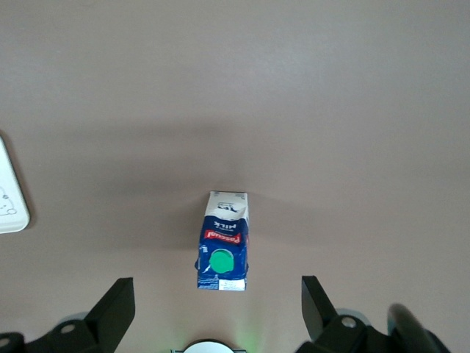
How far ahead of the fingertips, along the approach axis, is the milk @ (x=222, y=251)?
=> Around 23.3 cm forward.
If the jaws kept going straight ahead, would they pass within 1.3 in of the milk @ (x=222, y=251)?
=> Nope
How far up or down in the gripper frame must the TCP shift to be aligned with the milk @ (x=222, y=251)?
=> Shift 7.2 cm down.
